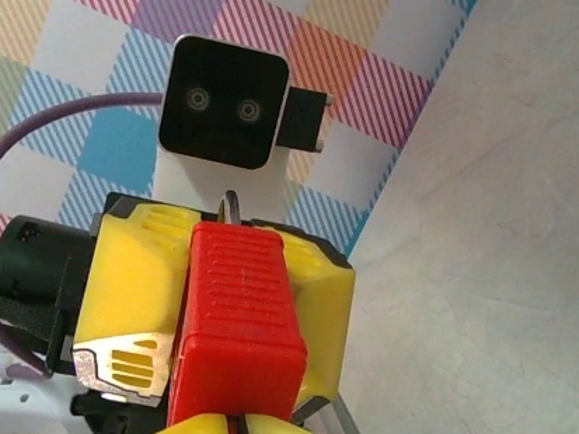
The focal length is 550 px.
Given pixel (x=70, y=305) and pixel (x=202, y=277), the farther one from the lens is pixel (x=70, y=305).
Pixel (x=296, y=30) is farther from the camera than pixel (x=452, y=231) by 16 cm.
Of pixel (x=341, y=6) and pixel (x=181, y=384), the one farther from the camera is pixel (x=341, y=6).
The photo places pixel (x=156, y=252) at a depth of 12 cm.
